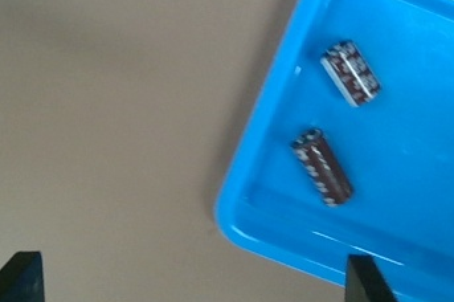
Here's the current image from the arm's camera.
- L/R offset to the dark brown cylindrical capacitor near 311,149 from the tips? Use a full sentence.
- Measured sideways from the fingers, the position of the dark brown cylindrical capacitor near 311,149 is 7.8 cm to the right.
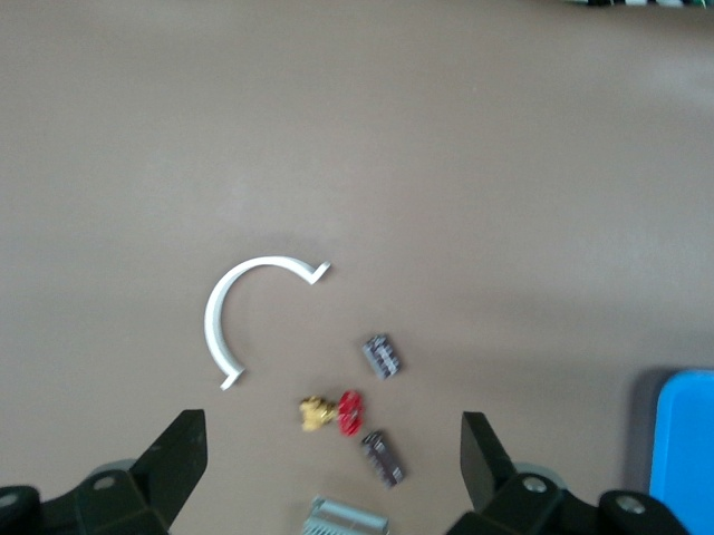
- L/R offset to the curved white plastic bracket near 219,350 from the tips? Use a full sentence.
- Measured sideways from the fingers, the position of the curved white plastic bracket near 219,350 is 16.6 cm to the left.
